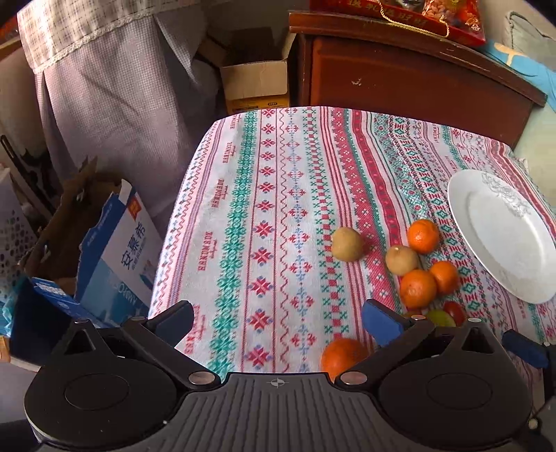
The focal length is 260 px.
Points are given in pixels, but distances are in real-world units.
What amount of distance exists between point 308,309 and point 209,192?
15.9cm

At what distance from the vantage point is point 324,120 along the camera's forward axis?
33.3cm

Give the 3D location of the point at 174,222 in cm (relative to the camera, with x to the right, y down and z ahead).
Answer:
(-10.5, -1.9, 24.6)

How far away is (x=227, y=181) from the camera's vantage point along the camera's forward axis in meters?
0.274

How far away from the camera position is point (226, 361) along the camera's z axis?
0.162m

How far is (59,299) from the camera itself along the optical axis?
0.286 meters

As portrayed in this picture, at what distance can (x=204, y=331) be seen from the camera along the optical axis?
17.7 centimetres

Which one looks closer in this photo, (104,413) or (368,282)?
(104,413)

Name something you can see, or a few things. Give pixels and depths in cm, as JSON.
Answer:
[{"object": "counter", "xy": [264, 195], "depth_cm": 26.3}, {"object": "mandarin", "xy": [342, 355], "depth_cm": 14.7}]

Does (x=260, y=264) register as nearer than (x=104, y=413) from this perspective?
No

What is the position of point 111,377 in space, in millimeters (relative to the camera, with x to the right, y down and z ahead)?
(-45, 37, 52)

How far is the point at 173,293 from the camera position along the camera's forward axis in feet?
0.634

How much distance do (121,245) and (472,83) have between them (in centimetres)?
63.8

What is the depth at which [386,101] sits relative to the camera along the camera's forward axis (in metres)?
0.323

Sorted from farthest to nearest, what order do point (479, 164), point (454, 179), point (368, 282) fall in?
point (479, 164) > point (454, 179) > point (368, 282)

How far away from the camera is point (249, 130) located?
1.090 ft

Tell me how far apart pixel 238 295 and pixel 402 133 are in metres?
0.331

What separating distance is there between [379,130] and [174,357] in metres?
0.378
